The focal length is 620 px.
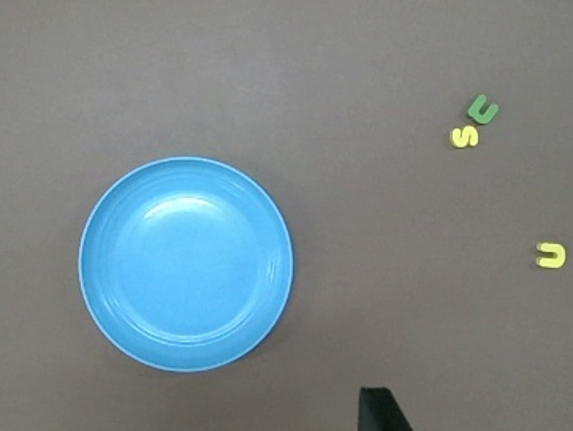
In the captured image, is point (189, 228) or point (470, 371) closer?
point (189, 228)

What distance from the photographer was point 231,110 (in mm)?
586

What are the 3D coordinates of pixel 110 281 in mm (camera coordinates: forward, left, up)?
(569, 166, -62)

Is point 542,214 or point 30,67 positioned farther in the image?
point 542,214

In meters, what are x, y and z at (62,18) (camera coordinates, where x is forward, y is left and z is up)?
(0.565, 0.218, 0.192)

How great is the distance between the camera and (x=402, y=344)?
2.007 feet

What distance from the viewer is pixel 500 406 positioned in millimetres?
623

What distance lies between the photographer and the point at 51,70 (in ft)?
1.86

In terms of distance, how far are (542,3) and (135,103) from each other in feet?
1.34

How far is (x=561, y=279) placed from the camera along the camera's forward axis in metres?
0.62

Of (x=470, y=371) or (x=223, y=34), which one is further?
(x=470, y=371)

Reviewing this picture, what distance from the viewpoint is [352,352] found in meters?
0.61

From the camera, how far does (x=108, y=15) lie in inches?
22.42

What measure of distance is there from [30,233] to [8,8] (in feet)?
0.72

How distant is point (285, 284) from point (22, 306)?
0.25 meters

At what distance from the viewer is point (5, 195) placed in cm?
56.6

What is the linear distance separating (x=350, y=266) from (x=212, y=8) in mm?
283

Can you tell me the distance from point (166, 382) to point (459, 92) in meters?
0.40

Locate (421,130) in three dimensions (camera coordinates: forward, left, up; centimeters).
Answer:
(60.6, -12.9, 8.3)

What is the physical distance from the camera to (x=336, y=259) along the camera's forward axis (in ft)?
1.98

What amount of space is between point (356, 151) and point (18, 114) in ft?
1.08
